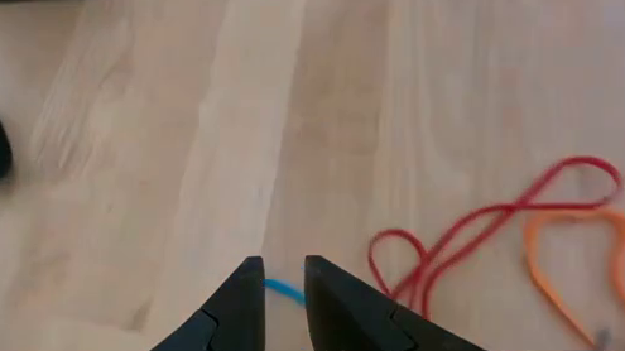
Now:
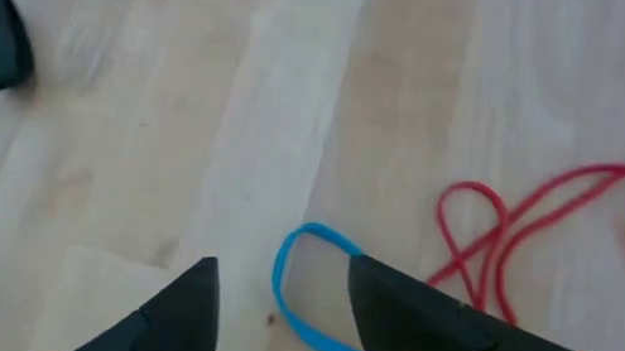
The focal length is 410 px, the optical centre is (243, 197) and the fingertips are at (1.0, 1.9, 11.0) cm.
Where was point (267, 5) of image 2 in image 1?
[212, 95]
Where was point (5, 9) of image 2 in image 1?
out of view
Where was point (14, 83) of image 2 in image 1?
out of view
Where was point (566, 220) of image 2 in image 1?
[473, 254]
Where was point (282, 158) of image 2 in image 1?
[235, 224]
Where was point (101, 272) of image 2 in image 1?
[83, 341]
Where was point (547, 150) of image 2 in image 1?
[452, 197]
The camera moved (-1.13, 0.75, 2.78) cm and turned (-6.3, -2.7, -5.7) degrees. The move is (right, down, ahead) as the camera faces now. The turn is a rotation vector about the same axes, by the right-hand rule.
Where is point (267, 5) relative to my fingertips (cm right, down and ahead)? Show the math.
Same point in image 1: (212, 95)
Lens distortion: small
Without the rotation = (212, 95) rotated by (6.3, 2.7, 5.7) degrees = (244, 44)
Parallax in y = 44 - 5 = 39 px
Pixels from centre = 44 - 197 = -153 px
Depth = (focal length * move down - pixels from centre * move ahead) / parallax = (410 * 0.75 - (-153) * 2.78) / 39 = (307.5 - (-425.34)) / 39 = 732.84 / 39 = 18.8 cm
Right of the camera = (x - centre x) * depth / focal length = (267 - 243) * 18.8 / 410 = 1.1 cm
Down from the camera = (y - centre y) * depth / focal length = (5 - 197) * 18.8 / 410 = -8.8 cm
Offset = (right, down, depth) - fingertips = (1.1, -8.8, 18.8) - (1.0, 1.9, 11.0) = (0.1, -10.7, 7.8) cm
Between the fingers? no
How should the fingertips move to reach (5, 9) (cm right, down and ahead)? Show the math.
Same point in image 1: out of view, so can't triangulate
Estimated depth ≈ 19.3 cm
Right of the camera ≈ -11.3 cm
Down from the camera ≈ -9.0 cm
Offset = (right, down, depth) - fingertips = (-11.3, -9.0, 19.3) - (1.0, 1.9, 11.0) = (-12.3, -10.9, 8.3) cm
Between the fingers? no
